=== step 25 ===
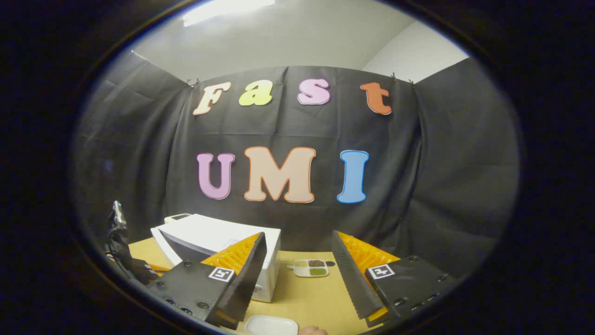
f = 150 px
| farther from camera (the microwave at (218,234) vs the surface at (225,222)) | The surface at (225,222) |
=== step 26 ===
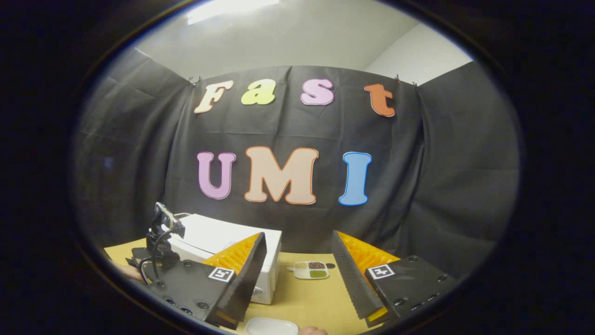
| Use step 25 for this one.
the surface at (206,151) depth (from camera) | 76.8 cm |
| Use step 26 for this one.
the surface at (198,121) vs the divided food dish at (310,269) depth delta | 23.2 cm |
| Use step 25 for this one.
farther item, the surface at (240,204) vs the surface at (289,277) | The surface at (240,204) |
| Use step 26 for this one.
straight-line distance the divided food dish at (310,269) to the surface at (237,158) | 73.3 cm |
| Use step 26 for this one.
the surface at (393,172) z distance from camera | 68.0 cm |
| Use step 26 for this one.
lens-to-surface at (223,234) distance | 40.2 cm |
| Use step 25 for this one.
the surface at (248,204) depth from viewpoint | 74.1 cm |
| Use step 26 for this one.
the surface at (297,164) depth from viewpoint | 72.9 cm |
